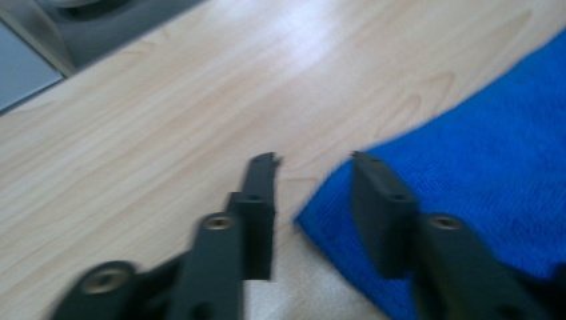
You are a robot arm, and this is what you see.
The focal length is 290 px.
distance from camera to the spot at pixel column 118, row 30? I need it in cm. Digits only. 133.9
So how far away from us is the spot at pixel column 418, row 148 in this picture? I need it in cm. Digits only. 12.2
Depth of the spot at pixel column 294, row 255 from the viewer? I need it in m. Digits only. 0.125
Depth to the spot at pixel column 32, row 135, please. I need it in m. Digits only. 0.190
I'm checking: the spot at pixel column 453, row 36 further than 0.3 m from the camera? No.
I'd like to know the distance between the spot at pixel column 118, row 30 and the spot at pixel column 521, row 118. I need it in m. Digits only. 1.603
